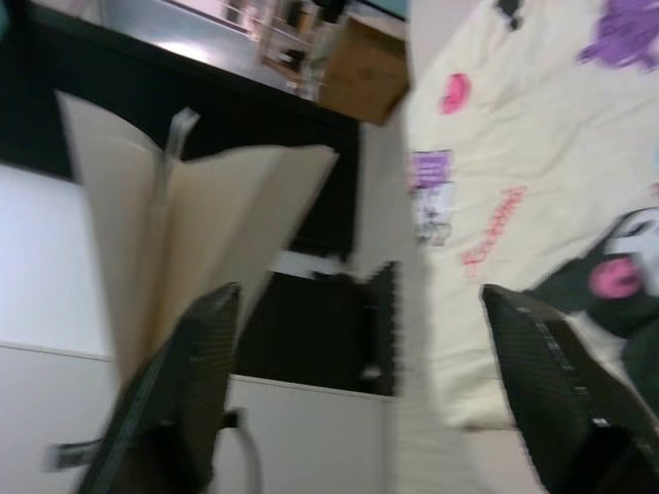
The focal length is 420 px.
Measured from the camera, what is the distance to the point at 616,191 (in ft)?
1.409

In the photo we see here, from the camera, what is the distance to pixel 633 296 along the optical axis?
382 millimetres

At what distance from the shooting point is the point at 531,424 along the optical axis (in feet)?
0.281

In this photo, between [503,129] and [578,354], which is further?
[503,129]

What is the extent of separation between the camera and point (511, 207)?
0.573m

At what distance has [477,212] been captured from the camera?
2.087 feet

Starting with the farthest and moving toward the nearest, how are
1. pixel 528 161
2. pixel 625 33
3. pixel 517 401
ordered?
pixel 528 161 > pixel 625 33 > pixel 517 401

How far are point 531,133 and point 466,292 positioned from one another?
9.26 inches

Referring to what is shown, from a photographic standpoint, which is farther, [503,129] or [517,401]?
[503,129]

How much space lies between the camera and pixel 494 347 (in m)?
0.108

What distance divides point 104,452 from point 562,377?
3.04 inches

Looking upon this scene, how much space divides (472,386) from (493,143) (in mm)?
352

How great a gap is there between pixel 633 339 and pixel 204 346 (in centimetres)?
42.7

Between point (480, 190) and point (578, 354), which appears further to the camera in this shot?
point (480, 190)

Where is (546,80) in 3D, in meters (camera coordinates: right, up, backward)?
(0.285, 0.213, -0.557)

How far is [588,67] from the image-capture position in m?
0.499

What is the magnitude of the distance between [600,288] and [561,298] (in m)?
0.045

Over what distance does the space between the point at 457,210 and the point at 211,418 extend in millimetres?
651

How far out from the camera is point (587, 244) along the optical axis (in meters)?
0.441

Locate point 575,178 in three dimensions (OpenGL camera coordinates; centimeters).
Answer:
(28.2, 7.3, -48.5)

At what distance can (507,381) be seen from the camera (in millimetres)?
99

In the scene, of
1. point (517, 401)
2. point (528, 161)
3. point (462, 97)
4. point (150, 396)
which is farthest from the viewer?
point (462, 97)

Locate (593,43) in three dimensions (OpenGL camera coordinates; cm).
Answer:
(30.9, 23.3, -49.7)
